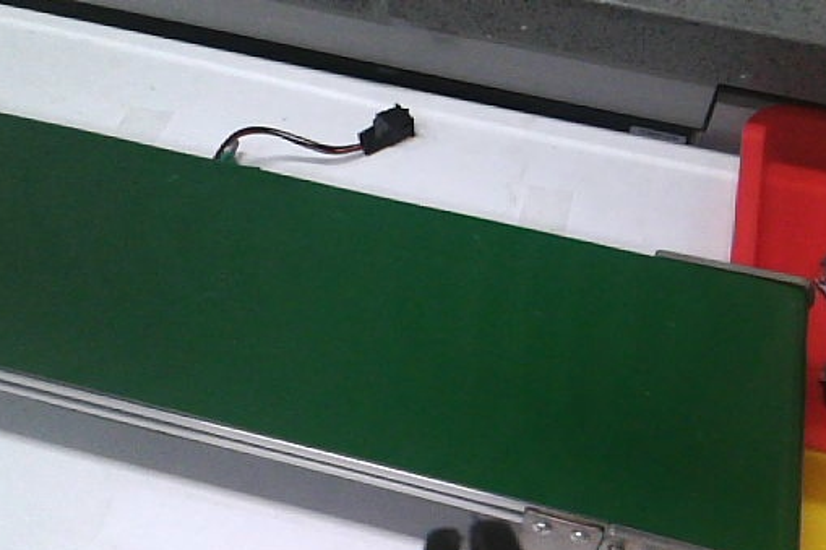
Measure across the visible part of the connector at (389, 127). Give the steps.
Real span ≈ 3.9 cm
Endpoints: (360, 142), (411, 116)
Span in pixels = √((411 − 360)² + (142 − 116)²) = 57 px
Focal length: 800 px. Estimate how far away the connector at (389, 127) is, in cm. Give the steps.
Depth = focal length × real span ÷ span in pixels = 800 × 3.9 ÷ 57 = 54.7 cm
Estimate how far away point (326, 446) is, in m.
0.338
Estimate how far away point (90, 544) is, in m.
0.386
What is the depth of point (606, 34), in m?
0.493
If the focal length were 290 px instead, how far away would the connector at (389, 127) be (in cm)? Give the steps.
Depth = focal length × real span ÷ span in pixels = 290 × 3.9 ÷ 57 = 19.8 cm
